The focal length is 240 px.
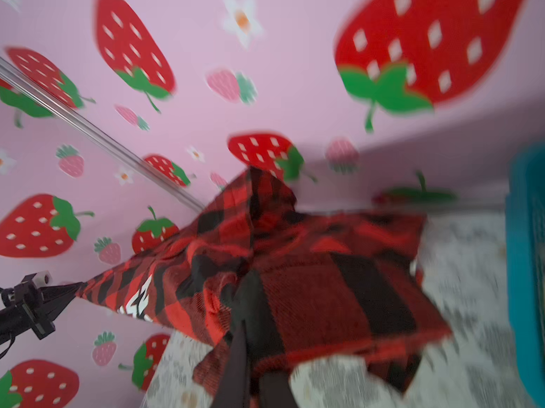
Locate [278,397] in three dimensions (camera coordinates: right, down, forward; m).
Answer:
(0.001, 0.045, 0.060)

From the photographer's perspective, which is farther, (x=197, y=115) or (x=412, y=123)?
(x=197, y=115)

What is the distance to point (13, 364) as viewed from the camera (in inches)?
22.19

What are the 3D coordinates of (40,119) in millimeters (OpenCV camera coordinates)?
(-680, -233, 636)

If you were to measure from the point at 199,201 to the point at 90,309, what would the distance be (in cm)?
47.6

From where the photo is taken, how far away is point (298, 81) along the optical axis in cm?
36.1

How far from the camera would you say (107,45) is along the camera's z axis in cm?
42.6

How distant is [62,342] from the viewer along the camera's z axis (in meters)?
0.63

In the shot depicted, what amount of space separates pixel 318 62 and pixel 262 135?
187mm

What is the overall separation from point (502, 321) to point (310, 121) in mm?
362

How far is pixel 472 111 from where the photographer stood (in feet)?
1.03

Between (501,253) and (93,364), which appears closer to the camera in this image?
(501,253)

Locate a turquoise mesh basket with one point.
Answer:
(523,251)

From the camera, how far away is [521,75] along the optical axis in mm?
268

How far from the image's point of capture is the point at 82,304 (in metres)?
0.67

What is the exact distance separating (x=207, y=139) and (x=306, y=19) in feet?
1.15

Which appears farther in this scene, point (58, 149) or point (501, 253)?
point (58, 149)

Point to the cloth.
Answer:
[304,280]

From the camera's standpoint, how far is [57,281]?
0.64m
